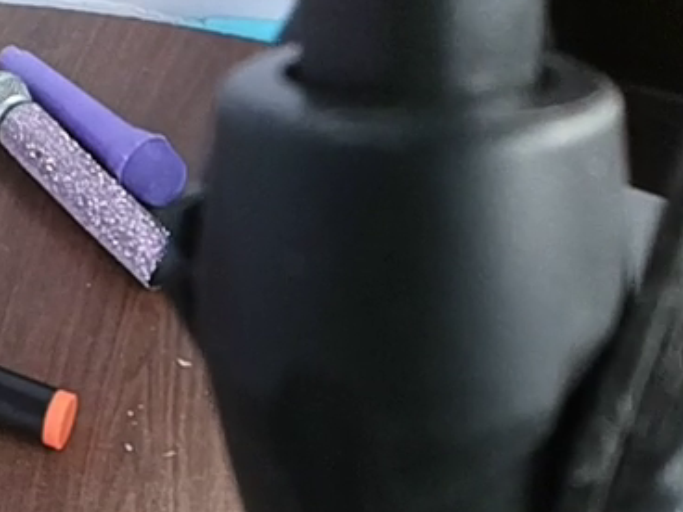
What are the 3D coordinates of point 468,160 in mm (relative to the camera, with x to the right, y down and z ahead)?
(7, -6, 37)

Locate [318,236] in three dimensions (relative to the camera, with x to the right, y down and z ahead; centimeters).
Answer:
(-0.1, -0.1, 3.9)

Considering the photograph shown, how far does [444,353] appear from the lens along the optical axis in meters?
0.04

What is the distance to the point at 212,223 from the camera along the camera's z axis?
4.4cm

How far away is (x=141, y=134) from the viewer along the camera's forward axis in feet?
1.44

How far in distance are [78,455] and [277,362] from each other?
1.105 ft

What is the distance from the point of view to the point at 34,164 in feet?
1.37

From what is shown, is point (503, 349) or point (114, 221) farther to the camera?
point (114, 221)

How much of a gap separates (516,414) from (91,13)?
67.7 cm

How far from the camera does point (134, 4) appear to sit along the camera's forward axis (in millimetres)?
667

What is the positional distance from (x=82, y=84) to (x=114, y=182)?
16.7 centimetres

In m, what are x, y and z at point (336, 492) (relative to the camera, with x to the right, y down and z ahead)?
(-0.001, 0.018, 0.044)

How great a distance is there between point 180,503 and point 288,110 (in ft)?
1.09

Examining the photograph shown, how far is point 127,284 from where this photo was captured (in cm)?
40.7

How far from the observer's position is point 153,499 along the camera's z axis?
1.057 feet

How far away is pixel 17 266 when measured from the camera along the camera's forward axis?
0.39 metres

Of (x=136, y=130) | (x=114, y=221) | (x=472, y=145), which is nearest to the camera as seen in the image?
(x=472, y=145)

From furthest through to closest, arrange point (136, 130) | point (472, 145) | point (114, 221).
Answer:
point (136, 130), point (114, 221), point (472, 145)

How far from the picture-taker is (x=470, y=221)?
0.04m

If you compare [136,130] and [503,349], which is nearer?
[503,349]

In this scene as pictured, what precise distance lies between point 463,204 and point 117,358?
14.63 inches

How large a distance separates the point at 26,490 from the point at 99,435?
5.5 centimetres

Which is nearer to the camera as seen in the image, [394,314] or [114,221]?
[394,314]
